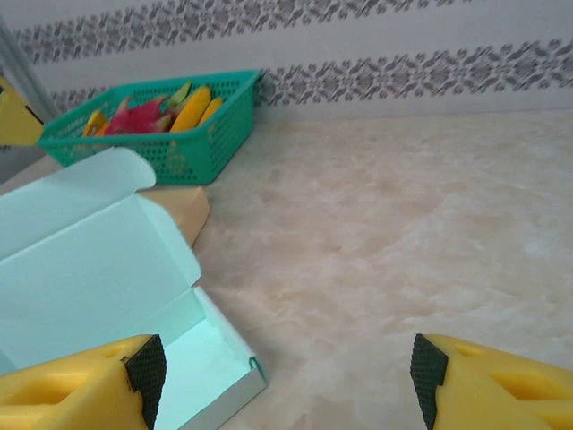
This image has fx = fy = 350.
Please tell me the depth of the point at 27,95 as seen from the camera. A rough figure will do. 80 centimetres
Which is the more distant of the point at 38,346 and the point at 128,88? the point at 128,88
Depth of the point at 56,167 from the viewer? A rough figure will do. 73 centimetres
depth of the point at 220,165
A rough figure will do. 57 centimetres
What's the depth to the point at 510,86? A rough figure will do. 54 centimetres
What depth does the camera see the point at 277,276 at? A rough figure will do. 38 centimetres
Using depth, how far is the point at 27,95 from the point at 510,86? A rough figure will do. 98 centimetres
